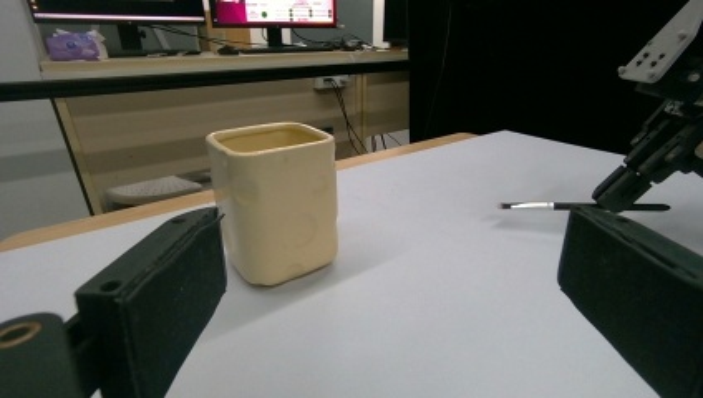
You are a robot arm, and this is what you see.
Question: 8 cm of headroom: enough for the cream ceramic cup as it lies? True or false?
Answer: false

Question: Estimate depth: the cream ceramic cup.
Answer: approximately 24.6 cm

